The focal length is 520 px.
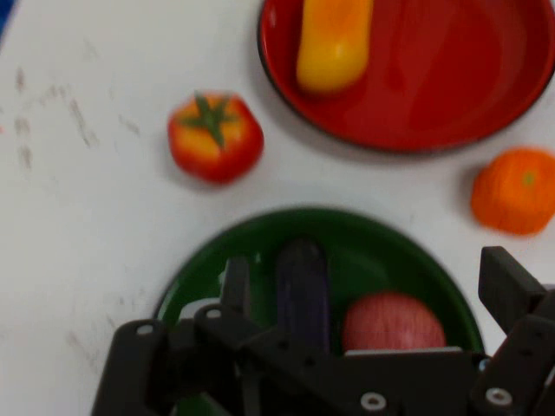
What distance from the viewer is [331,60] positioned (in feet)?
1.328

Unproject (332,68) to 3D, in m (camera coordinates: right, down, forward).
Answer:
(0.042, -0.108, 0.407)

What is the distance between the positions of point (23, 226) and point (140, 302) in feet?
0.386

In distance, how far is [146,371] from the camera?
0.364 ft

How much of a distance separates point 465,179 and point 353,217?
0.351 feet

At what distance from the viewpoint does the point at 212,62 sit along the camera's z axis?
1.553ft

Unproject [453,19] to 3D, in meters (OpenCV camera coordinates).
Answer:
(0.153, -0.164, 0.461)

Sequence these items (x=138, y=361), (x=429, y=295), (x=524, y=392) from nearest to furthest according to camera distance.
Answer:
(x=524, y=392) < (x=138, y=361) < (x=429, y=295)

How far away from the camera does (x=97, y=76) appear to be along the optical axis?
1.555ft

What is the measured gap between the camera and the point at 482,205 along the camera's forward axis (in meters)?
0.371

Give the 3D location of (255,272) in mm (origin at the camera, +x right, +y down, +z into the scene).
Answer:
(-16, 47, 378)

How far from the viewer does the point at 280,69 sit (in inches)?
16.90

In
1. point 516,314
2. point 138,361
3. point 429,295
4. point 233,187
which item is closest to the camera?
point 138,361

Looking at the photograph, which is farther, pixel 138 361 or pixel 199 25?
pixel 199 25

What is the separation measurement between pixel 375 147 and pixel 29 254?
0.277 metres

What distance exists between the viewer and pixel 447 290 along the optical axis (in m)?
0.340

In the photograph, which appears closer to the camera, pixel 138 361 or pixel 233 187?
pixel 138 361

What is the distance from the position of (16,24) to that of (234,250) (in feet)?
1.051

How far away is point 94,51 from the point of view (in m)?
0.485

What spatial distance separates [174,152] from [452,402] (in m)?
0.306

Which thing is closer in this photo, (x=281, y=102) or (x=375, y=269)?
(x=375, y=269)

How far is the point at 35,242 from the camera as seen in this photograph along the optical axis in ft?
1.353

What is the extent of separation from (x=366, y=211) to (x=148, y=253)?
171mm
